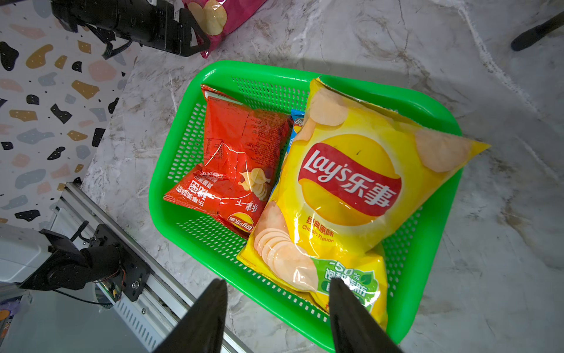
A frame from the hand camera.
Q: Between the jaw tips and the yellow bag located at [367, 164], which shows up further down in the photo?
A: the jaw tips
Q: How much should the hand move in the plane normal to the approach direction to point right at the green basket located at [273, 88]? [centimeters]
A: left 0.9 cm, up 6.3 cm
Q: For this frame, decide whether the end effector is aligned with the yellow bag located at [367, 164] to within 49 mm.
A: no
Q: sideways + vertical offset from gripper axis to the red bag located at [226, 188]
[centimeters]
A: left 7.9 cm, down 6.0 cm
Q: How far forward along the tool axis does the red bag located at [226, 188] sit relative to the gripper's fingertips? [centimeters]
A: 19.3 cm
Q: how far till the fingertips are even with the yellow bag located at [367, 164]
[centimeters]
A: 8.8 cm
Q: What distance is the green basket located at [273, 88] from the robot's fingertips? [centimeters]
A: 26.3 cm
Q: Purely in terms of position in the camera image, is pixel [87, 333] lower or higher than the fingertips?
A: lower
